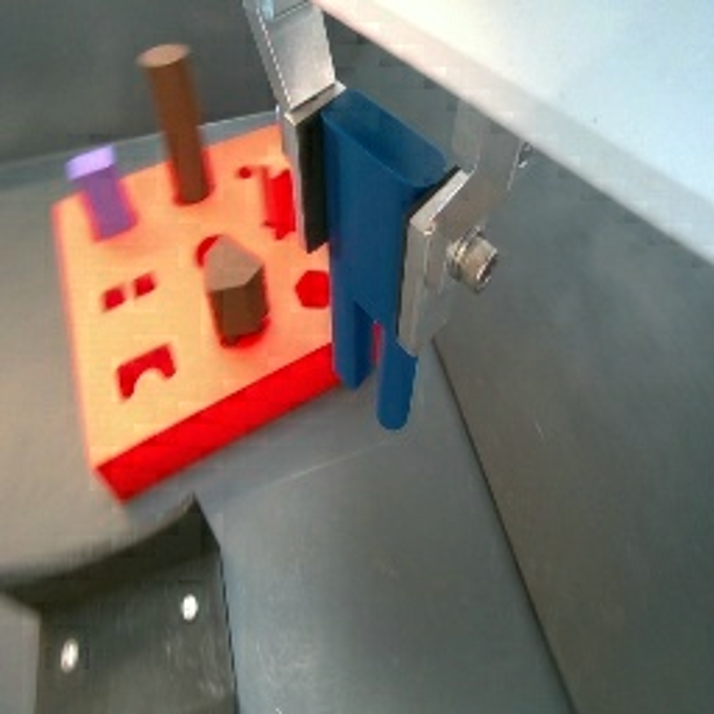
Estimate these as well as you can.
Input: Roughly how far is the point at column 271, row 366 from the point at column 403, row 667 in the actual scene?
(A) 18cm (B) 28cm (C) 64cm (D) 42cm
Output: A
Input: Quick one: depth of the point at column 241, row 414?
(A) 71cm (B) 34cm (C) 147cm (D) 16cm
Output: B
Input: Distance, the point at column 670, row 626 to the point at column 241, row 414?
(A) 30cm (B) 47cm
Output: A
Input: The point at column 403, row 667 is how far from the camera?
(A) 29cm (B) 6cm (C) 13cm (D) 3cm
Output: A
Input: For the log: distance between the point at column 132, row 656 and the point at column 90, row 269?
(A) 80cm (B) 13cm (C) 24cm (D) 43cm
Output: C
